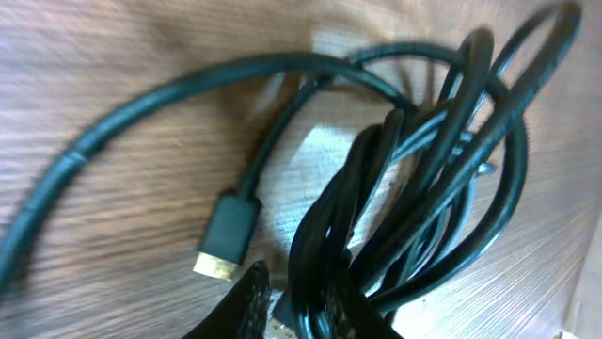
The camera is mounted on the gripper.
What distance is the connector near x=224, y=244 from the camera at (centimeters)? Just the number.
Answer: 10.4
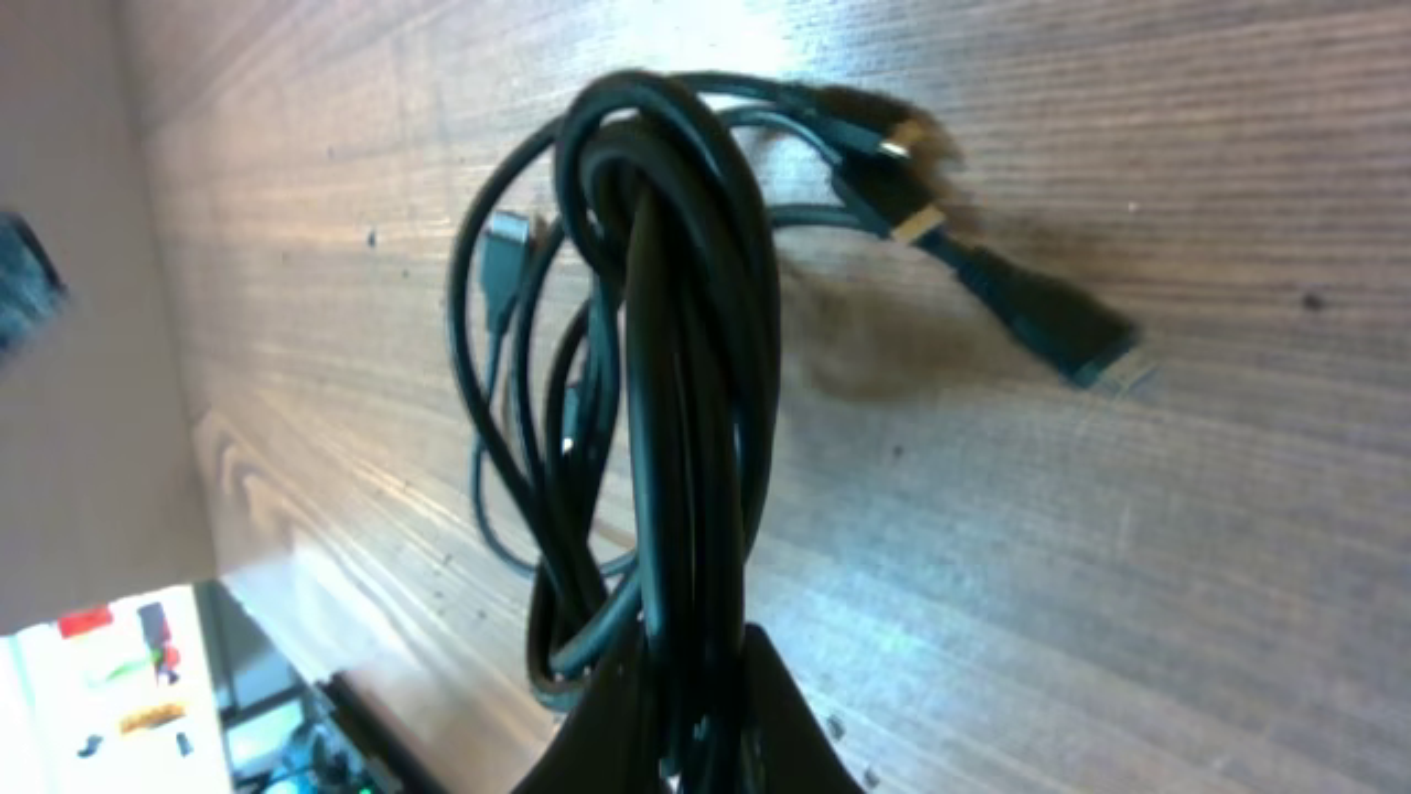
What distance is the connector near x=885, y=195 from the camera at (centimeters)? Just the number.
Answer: 17.3
